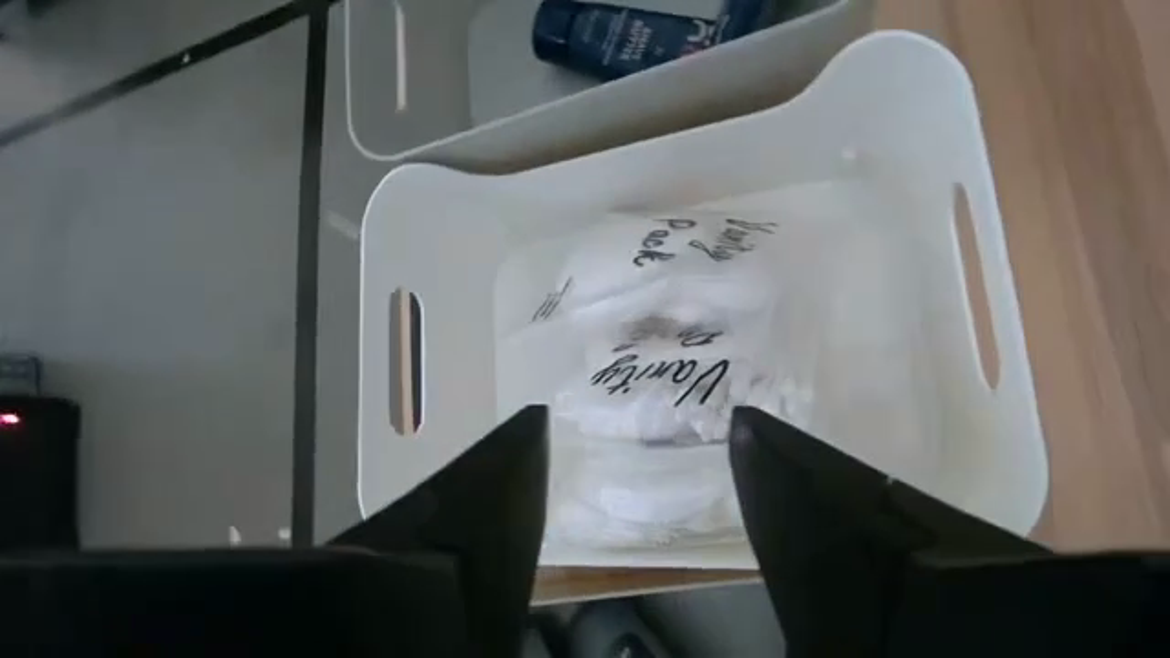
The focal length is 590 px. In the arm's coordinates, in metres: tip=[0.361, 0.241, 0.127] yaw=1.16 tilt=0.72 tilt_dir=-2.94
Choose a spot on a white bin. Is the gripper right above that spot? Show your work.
White bin: at (439, 201)
Spot straight below the gripper: (721, 445)
Offset right in the picture ≈ -0.107 m
Offset up in the picture ≈ 0.094 m
Picture right, in the arm's axes = (cos(yaw), sin(yaw)) = (cos(1.16), sin(1.16)) = (0.399, 0.917)
Picture up, in the arm's axes = (-sin(yaw), cos(yaw)) = (-0.917, 0.399)
Move = offset right * picture right + offset up * picture up = -0.107 * (0.399, 0.917) + 0.094 * (-0.917, 0.399) = (-0.129, -0.061) m
Target = tip + move = (0.361, 0.241) + (-0.129, -0.061) = (0.232, 0.180) m
Distance to move = sqrt((-0.129)^2 + (-0.061)^2) = 0.143 m
Lined up (within 0.02 m)? 0.143 >= 0.02, so no
